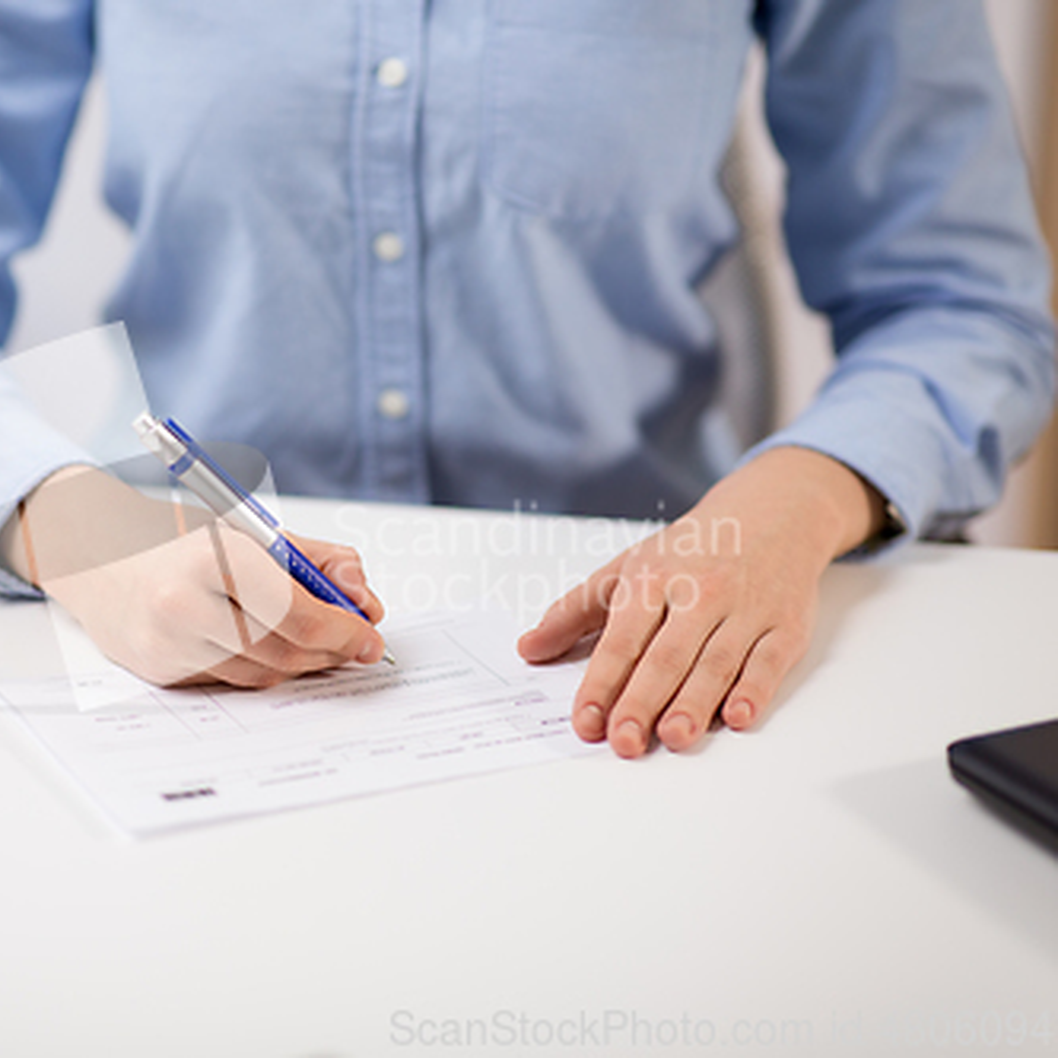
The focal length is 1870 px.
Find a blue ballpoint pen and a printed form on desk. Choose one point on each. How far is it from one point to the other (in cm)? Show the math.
Blue ballpoint pen: at (236, 506), depth ≈ 74.6 cm
Printed form on desk: at (300, 729), depth ≈ 73.8 cm
Difference in the image plane ≈ 9.1 cm
Depth difference = 74.6 - 73.8 = 0.8 cm
Distance = sqrt(difference in the image plane^2 + depth difference^2) = sqrt(9.1^2 + 0.8^2) = 9.1 cm
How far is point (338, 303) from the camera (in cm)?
110.2
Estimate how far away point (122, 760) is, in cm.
71.6
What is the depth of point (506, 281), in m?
1.086
